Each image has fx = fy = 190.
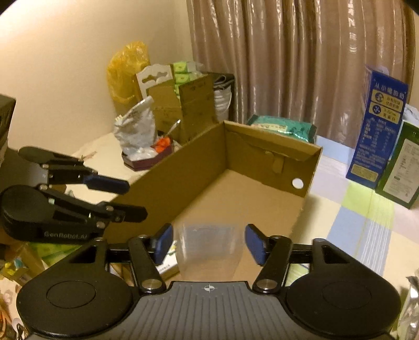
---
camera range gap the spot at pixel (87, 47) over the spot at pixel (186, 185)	23 inches.
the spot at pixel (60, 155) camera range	7 inches.
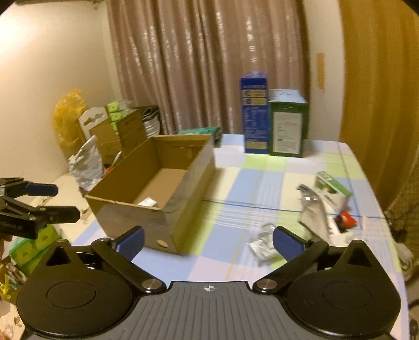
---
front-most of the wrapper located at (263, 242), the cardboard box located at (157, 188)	The wrapper.
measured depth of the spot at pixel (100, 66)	63 inches.
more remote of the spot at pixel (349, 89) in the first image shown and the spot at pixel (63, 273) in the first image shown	The spot at pixel (349, 89) in the first image shown.
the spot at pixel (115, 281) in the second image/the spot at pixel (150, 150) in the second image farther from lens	The spot at pixel (150, 150) in the second image.
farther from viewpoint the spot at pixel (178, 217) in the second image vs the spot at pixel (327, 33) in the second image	The spot at pixel (327, 33) in the second image.
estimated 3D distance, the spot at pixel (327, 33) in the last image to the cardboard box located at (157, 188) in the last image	42 inches.
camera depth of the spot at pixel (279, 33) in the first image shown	40 inches.
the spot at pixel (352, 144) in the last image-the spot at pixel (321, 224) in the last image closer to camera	The spot at pixel (321, 224) in the last image.
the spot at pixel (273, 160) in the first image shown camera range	15 inches.
